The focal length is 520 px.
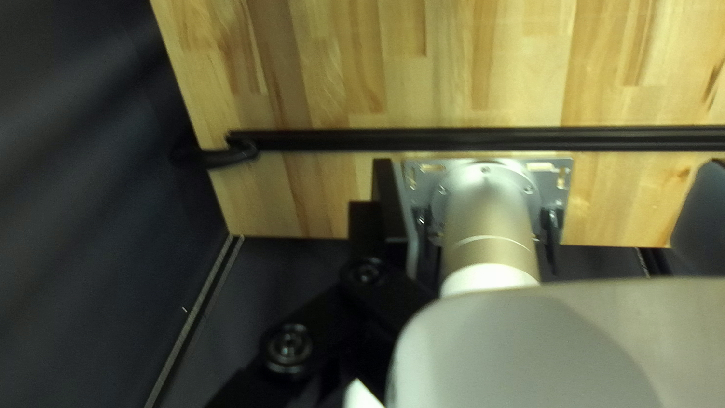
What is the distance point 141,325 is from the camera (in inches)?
28.72

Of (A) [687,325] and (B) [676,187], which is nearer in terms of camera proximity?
(A) [687,325]

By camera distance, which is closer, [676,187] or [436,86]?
[436,86]

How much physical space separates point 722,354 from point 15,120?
0.562m

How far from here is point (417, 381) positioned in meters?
0.068

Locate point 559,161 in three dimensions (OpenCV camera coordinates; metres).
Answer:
(0.215, -0.048, 0.575)

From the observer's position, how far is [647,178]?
580 mm

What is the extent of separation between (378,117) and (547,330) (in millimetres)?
519

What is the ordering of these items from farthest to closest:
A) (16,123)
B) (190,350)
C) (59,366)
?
(190,350) → (59,366) → (16,123)

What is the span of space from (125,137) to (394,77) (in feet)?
1.178

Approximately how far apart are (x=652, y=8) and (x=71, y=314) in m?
0.678

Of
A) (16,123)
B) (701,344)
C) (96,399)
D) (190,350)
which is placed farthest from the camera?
(190,350)

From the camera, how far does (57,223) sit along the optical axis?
53.9 centimetres

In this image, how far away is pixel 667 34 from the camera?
1.582 feet

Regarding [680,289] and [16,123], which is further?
[16,123]

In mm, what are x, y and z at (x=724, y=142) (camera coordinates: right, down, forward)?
(357, -62, 528)

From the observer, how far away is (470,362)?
6.9 cm

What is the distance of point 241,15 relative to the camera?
1.721 feet

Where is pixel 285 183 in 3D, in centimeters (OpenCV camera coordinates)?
(-10.1, -2.8, 65.8)

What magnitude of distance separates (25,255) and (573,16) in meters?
0.584

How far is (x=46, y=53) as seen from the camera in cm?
49.5

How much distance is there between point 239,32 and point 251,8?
0.030 metres

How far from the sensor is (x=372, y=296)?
97 mm
